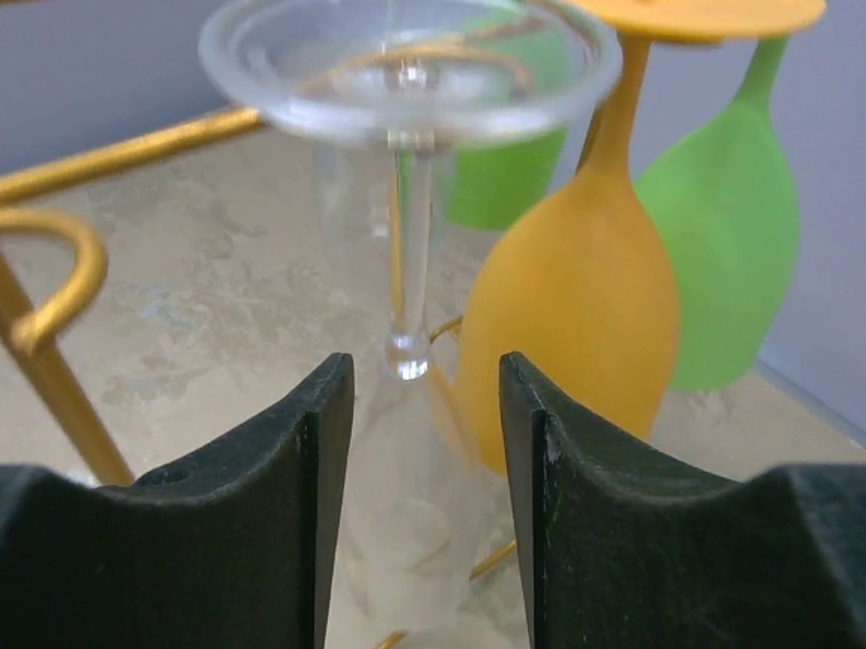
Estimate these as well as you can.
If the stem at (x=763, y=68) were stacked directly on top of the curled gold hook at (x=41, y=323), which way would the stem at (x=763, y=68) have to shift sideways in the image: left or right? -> left
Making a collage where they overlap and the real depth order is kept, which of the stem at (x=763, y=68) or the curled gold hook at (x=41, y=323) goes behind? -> the stem
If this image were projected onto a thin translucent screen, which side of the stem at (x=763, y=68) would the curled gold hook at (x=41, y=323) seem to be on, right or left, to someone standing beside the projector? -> left
